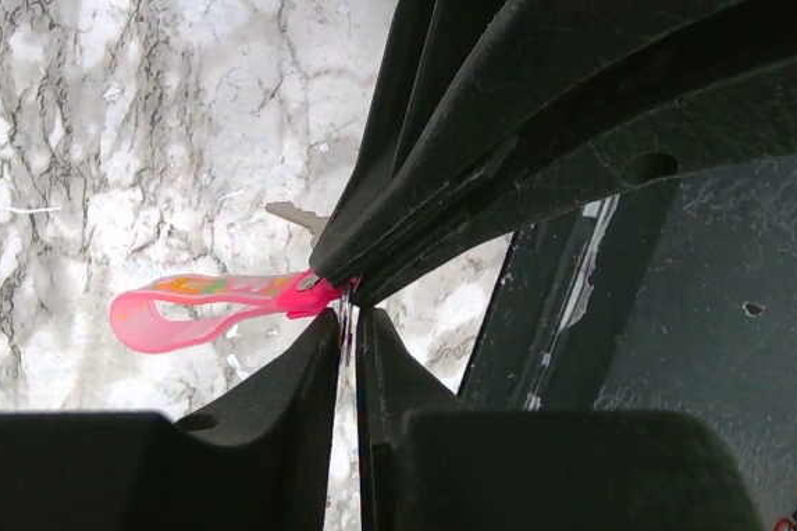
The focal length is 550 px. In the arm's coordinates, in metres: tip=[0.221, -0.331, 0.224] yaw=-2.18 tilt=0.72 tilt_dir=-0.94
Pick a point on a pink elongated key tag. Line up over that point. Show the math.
Pink elongated key tag: pixel (138, 321)
Spot straight below the gripper: (269, 218)
Offset right in the picture ≈ -0.060 m
Offset up in the picture ≈ -0.012 m
Picture right, in the arm's axes = (cos(yaw), sin(yaw)) = (cos(-2.18), sin(-2.18)) = (-0.572, -0.820)
Picture up, in the arm's axes = (-sin(yaw), cos(yaw)) = (0.820, -0.572)
Move = offset right × picture right + offset up × picture up = -0.060 × (-0.572, -0.820) + (-0.012) × (0.820, -0.572) = (0.024, 0.056) m
Goal = tip + move = (0.221, -0.331) + (0.024, 0.056) = (0.245, -0.275) m
Distance to move = √(0.024² + 0.056²) = 0.061 m
Already lined up (within 0.02 m)? 0.061 ≥ 0.02, so no
